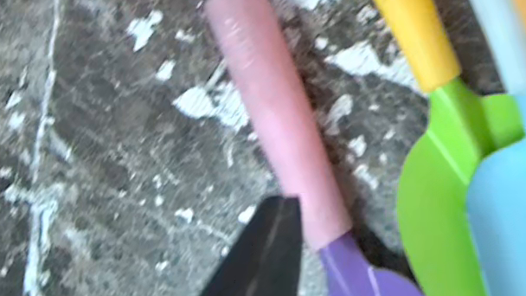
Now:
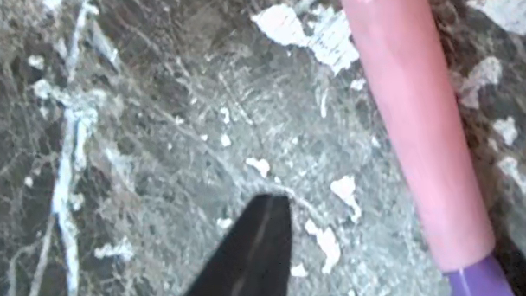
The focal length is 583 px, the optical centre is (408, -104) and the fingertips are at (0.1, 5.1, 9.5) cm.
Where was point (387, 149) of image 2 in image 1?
[276, 178]
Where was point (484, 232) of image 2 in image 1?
[342, 218]
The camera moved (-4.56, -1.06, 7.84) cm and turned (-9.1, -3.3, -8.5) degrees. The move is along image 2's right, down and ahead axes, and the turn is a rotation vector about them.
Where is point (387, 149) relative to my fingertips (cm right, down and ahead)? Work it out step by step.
Match in image 1: (276, 178)
Lens distortion: small
With the camera's turn undone = (276, 178) rotated by (9.1, 3.3, 8.5) degrees = (287, 51)
Disparity in x = 287 - 387 = -100 px
Pixels from centre = 287 - 408 = -121 px
Depth = (focal length * move right - pixels from centre * move ahead) / disparity = (583 * (-4.56) - (-121) * 7.84) / (-100) = (-2658.48 - (-948.64)) / (-100) = -1709.84 / (-100) = 17.1 cm
Right of the camera ≈ -0.6 cm
Down from the camera ≈ 6.9 cm
From the fingertips = (right, down, depth) - fingertips = (-0.6, 6.9, 17.1) - (0.1, 5.1, 9.5) = (-0.7, 1.8, 7.6) cm
Would the fingertips close on that exact spot? no
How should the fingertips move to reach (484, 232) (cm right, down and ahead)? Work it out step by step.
Match in image 1: (342, 218)
Lens distortion: small
With the camera's turn undone = (342, 218) rotated by (9.1, 3.3, 8.5) degrees = (342, 95)
Disparity in x = 342 - 484 = -142 px
Pixels from centre = 342 - 408 = -66 px
Depth = (focal length * move right - pixels from centre * move ahead) / disparity = (583 * (-4.56) - (-66) * 7.84) / (-142) = (-2658.48 - (-517.44)) / (-142) = -2141.04 / (-142) = 15.1 cm
Right of the camera ≈ 2.0 cm
Down from the camera ≈ 8.1 cm
From the fingertips = (right, down, depth) - fingertips = (2.0, 8.1, 15.1) - (0.1, 5.1, 9.5) = (1.9, 3.0, 5.6) cm
Would the fingertips close on that exact spot? no
